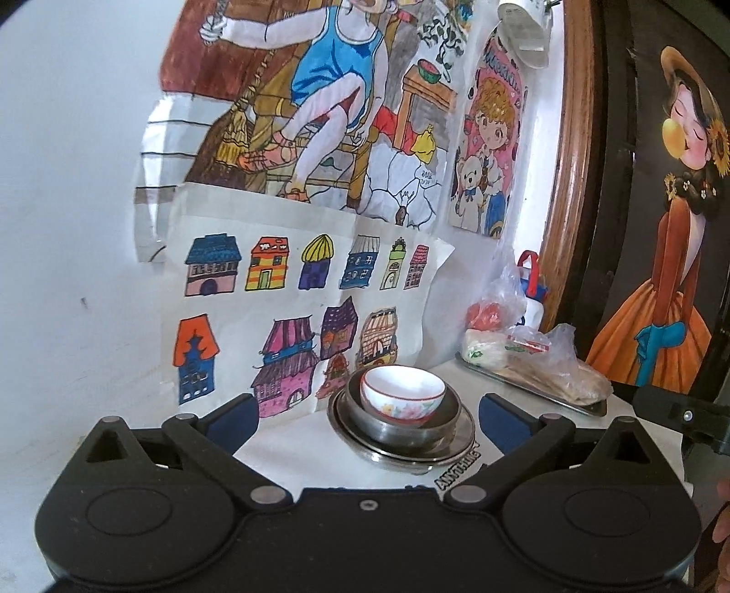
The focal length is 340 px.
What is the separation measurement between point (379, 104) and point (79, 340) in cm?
35.2

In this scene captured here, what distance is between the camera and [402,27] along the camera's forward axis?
0.281 meters

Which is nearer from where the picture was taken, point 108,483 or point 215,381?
point 108,483

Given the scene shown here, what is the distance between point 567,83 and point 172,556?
3.035ft

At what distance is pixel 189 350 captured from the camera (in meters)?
0.253

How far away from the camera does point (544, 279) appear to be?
26.13 inches

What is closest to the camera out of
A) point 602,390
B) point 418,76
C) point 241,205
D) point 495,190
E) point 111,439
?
point 111,439

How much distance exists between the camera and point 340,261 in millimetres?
342

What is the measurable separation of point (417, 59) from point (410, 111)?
2.84 inches

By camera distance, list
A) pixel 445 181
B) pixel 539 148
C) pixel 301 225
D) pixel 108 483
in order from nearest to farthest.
pixel 108 483, pixel 301 225, pixel 445 181, pixel 539 148

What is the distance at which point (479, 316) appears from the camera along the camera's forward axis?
615mm

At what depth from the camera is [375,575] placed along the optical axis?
0.133 ft

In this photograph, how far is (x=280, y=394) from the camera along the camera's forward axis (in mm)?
349

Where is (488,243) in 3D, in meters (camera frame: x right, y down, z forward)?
(0.232, -0.138, 0.619)

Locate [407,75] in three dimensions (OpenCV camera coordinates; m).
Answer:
(0.046, -0.276, 0.321)

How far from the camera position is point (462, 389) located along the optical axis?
1.714ft

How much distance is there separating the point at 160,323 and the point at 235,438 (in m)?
0.165

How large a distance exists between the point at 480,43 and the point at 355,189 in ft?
1.194

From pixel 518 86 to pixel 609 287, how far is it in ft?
2.031

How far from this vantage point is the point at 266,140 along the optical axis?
9.51 inches

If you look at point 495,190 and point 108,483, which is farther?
point 495,190

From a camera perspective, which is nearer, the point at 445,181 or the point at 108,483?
the point at 108,483

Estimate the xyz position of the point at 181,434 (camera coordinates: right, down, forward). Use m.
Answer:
(-0.050, 0.032, 0.078)
